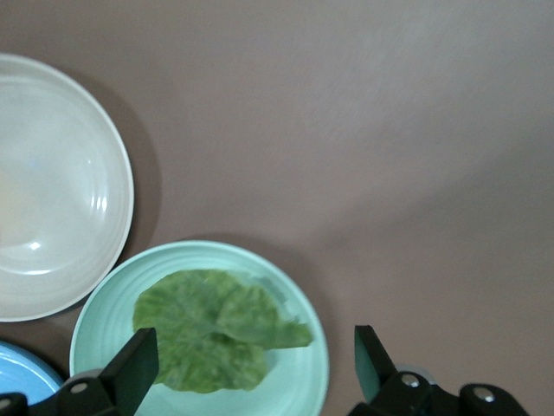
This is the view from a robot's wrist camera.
Relative to the camera, the lettuce @ <212, 330> sits at a depth of 26 centimeters.
The cream plate @ <52, 190> lies ahead of the gripper tips, along the gripper axis, by 11 centimeters.
In the plane at right angles to the fingers, the tool must move to align with the cream plate @ <52, 190> by 17 centimeters to the left and 6 centimeters up.
